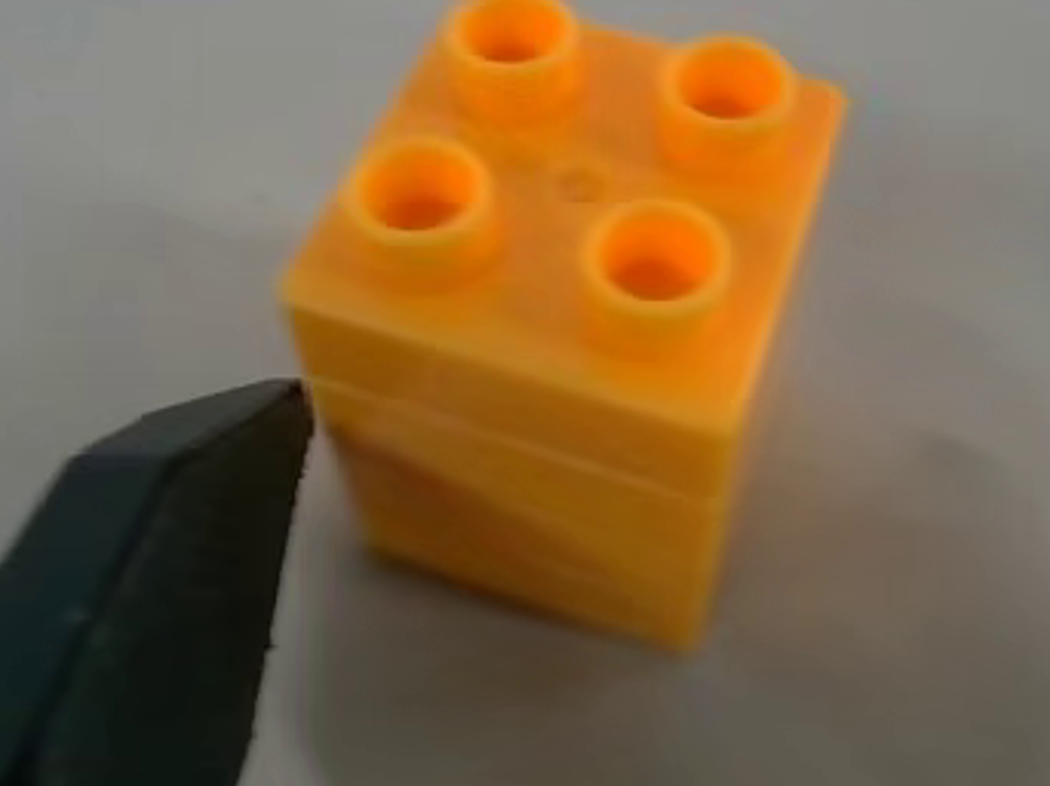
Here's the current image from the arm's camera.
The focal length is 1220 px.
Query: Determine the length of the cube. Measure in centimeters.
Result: 5
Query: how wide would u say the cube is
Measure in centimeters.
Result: 3
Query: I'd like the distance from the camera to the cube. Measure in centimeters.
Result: 8
